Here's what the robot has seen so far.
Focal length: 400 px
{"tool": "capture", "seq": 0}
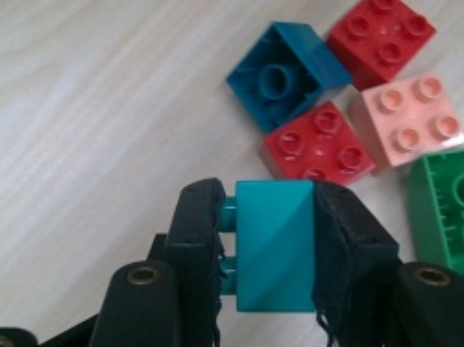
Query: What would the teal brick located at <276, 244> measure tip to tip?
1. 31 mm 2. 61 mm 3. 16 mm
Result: 1.
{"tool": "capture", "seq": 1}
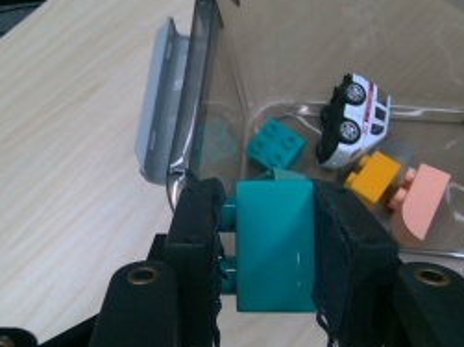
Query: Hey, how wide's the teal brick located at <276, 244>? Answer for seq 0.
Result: 19 mm.
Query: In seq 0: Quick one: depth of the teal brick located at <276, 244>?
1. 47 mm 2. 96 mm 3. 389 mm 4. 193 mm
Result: 2.
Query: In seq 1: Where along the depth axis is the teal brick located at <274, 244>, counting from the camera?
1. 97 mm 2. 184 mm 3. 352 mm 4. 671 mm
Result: 1.
